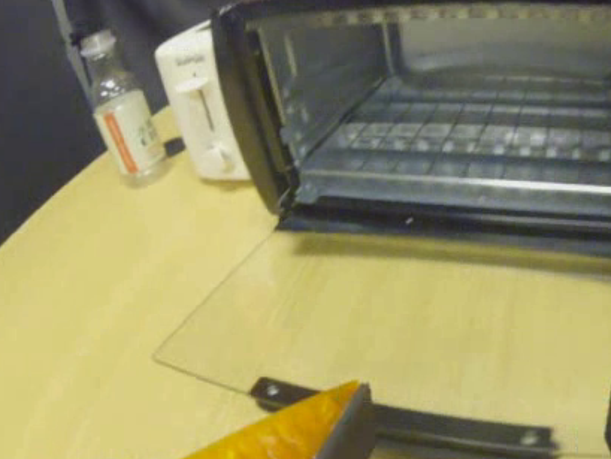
Query: Check whether the distance from the camera to the surface at column 142, row 393 exceeds 400 mm.
Result: no
Query: Check whether the distance from the camera to the surface at column 532, row 45 exceeds 200 mm.
Result: yes
Query: Check whether the distance from the camera to the surface at column 433, row 356 exceeds 200 mm.
Result: yes
Query: Check whether the distance from the camera to the surface at column 226, row 56 exceeds 120 mm.
Result: yes
Query: Check whether the distance from the camera to the surface at column 166, row 85 exceeds 240 mm.
Result: yes
Query: Check whether the distance from the camera to the surface at column 145, row 405 exceeds 200 mm.
Result: yes
Query: Say how far the surface at column 433, row 356 is from the surface at column 532, row 45. Answer in a sentence.
Result: The straight-line distance between the surface at column 433, row 356 and the surface at column 532, row 45 is 342 mm.
